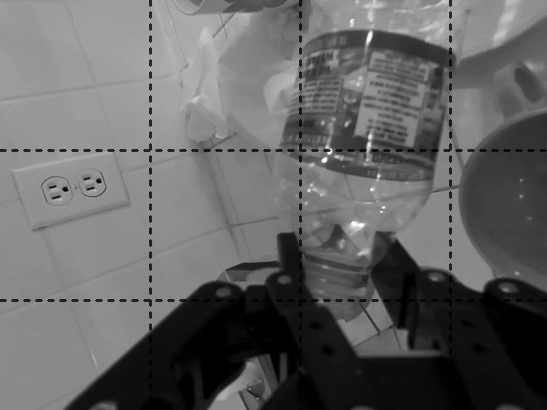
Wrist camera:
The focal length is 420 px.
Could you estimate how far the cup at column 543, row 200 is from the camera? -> approx. 24.1 cm
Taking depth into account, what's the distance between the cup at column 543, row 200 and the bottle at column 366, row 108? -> approx. 16.2 cm
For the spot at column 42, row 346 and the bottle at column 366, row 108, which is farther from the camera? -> the spot at column 42, row 346
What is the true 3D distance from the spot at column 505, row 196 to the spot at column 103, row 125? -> approx. 44.0 cm
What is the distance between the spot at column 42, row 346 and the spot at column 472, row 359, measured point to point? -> approx. 46.5 cm
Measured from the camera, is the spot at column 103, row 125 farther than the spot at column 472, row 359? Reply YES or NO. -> YES
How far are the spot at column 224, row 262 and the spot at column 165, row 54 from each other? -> approx. 29.6 cm
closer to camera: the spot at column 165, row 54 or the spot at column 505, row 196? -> the spot at column 505, row 196
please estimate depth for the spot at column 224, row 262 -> approx. 57.0 cm
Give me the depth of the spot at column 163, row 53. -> approx. 56.4 cm
